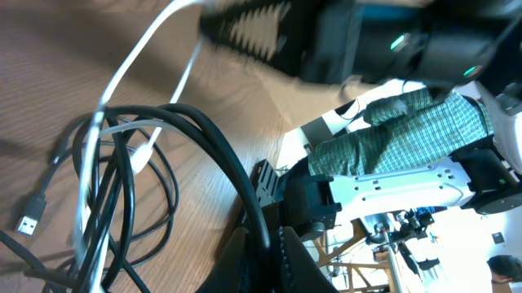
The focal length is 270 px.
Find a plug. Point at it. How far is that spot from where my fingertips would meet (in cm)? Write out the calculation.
Where the fingertips would meet: at (260, 240), depth: about 9.5 cm
Plug: at (33, 212), depth: about 22.0 cm
Ahead = object depth - fingertip depth = 22.0 - 9.5 = 12.5 cm
Right of the fingertips: about -19.2 cm
Down from the fingertips: about 2.1 cm
Distance = sqrt(ahead^2 + right^2 + down^2) = sqrt(12.5^2 + (-19.2)^2 + 2.1^2) = 23.0 cm
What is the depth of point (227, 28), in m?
0.191
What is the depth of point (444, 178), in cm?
37.4
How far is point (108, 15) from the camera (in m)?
0.405
